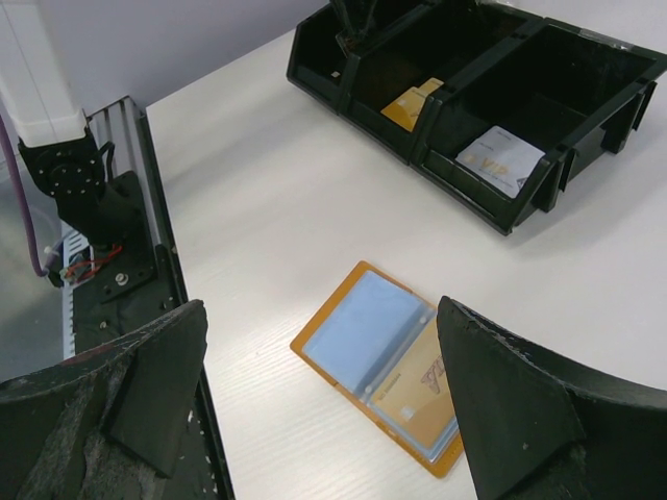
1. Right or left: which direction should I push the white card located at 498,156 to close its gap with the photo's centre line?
left
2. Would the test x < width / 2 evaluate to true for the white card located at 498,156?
no
